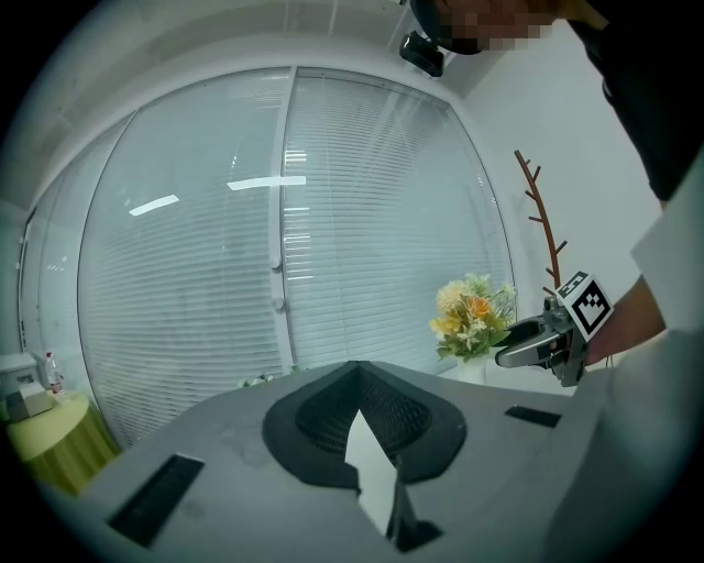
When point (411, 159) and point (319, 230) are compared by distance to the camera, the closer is point (319, 230).
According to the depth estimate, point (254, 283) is 0.40 meters from the camera.
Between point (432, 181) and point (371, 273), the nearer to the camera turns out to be point (371, 273).
